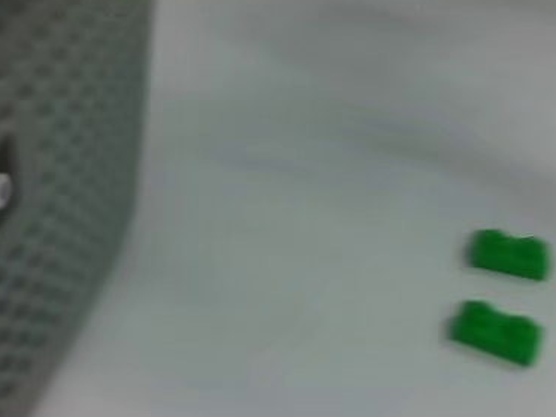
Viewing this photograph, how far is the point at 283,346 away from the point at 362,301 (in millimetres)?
45

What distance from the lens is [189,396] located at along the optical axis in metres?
0.304

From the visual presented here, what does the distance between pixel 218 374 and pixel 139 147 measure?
89 mm

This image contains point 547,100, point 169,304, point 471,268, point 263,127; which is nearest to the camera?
point 169,304

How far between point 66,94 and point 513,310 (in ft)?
0.695

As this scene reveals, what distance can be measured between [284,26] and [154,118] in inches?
5.43

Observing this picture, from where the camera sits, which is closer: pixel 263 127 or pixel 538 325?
pixel 538 325

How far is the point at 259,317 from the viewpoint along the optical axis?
1.122 feet

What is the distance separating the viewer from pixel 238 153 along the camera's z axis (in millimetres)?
431

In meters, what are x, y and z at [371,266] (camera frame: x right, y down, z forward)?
(0.039, 0.024, 0.378)

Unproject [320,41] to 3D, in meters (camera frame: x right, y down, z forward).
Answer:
(0.024, -0.097, 0.541)

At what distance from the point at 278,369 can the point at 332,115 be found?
0.187 metres

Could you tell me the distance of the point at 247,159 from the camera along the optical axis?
42.8 cm

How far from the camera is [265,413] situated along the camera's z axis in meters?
0.304

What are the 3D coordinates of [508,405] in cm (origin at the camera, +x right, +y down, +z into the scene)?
(8.2, 7.1, 32.6)

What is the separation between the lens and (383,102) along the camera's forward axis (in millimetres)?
493

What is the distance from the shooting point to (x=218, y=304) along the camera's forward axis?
0.344 m

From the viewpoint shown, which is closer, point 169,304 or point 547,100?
point 169,304

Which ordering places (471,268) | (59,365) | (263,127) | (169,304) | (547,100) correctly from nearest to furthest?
(59,365) < (169,304) < (471,268) < (263,127) < (547,100)

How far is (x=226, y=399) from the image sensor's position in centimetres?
30.6

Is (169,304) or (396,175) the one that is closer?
(169,304)

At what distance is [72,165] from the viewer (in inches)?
9.98

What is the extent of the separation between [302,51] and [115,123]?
253 millimetres
